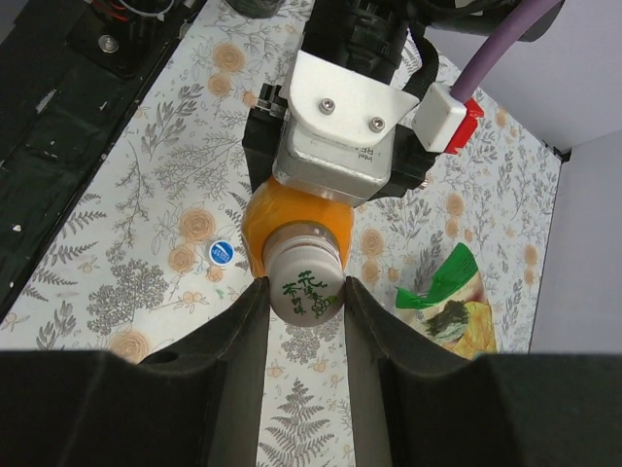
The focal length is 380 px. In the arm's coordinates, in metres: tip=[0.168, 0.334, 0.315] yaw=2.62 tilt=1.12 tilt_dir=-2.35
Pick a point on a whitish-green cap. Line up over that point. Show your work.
Whitish-green cap: pixel (308, 284)
Spot straight below the gripper: (307, 286)
Gap right in the picture ≈ -0.002 m
Gap up in the picture ≈ 0.000 m
Picture right, in the arm's axes = (cos(yaw), sin(yaw)) = (cos(2.62), sin(2.62)) = (-0.867, 0.498)
Picture up, in the arm's axes = (-sin(yaw), cos(yaw)) = (-0.498, -0.867)
Move = gap right × picture right + gap up × picture up = -0.002 × (-0.867, 0.498) + 0.000 × (-0.498, -0.867) = (0.002, -0.001) m
Goal = tip + move = (0.168, 0.334) + (0.002, -0.001) = (0.170, 0.333) m
Distance to move = √(0.002² + (-0.001)²) = 0.002 m
Lined up already (within 0.02 m)? 0.002 < 0.02, so yes
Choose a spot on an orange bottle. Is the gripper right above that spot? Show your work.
Orange bottle: pixel (293, 222)
Spot straight below the gripper: (307, 286)
Gap right in the picture ≈ -0.001 m
Gap up in the picture ≈ 0.027 m
Picture right, in the arm's axes = (cos(yaw), sin(yaw)) = (cos(2.62), sin(2.62)) = (-0.867, 0.498)
Picture up, in the arm's axes = (-sin(yaw), cos(yaw)) = (-0.498, -0.867)
Move = gap right × picture right + gap up × picture up = -0.001 × (-0.867, 0.498) + 0.027 × (-0.498, -0.867) = (-0.013, -0.024) m
Goal = tip + move = (0.168, 0.334) + (-0.013, -0.024) = (0.155, 0.310) m
Distance to move = √((-0.013)² + (-0.024)²) = 0.027 m
Lined up (within 0.02 m)? 0.027 ≥ 0.02, so no
